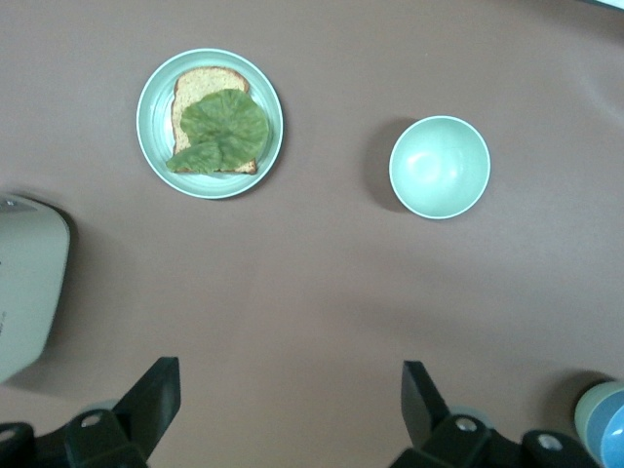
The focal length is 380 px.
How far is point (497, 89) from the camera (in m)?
0.541
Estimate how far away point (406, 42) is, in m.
0.529
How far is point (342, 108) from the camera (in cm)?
54.0
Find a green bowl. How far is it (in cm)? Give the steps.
Location: (441, 156)
Edge pixels: (439, 116), (439, 218)
Span in pixels = 218 - 116 = 102 px
Real span: about 13.7 cm
Depth = focal length * real span / span in pixels = 380 * 13.7 / 102 = 51.0 cm
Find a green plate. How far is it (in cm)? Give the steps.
Location: (154, 132)
Edge pixels: (210, 49), (210, 198)
Span in pixels = 198 - 49 = 149 px
Real span: about 20.1 cm
Depth = focal length * real span / span in pixels = 380 * 20.1 / 149 = 51.3 cm
